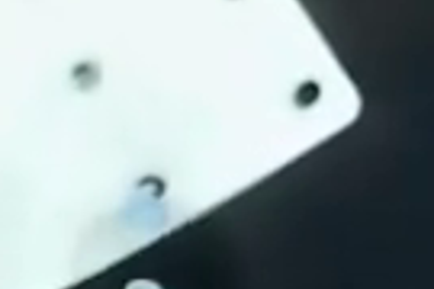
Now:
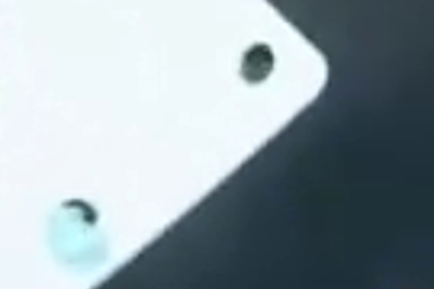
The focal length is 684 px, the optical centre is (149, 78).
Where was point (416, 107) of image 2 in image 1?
[421, 148]
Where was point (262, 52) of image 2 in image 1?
[312, 87]
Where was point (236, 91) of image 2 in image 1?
[285, 113]
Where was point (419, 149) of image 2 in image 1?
[416, 181]
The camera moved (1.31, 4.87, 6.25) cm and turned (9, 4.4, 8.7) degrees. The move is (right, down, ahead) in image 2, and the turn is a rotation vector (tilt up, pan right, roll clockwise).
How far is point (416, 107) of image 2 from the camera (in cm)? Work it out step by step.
Match in image 1: (421, 148)
Lens distortion: too large to triangulate
Depth by eye ≈ 22.5 cm
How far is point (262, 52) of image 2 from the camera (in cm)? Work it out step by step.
Match in image 1: (312, 87)
Lens distortion: small
With the camera's turn undone = (312, 87) rotated by (-9, -4.4, -8.7) degrees = (267, 173)
Disparity in y = 173 - 52 = 121 px
Pixels from centre = 173 - 78 = 95 px
Depth = (focal length · move down - pixels from centre · move ahead) / disparity = (684 · 4.87 - 95 · 6.25) / 121 = (3331.08 - 593.75) / 121 = 2737.33 / 121 = 22.6 cm
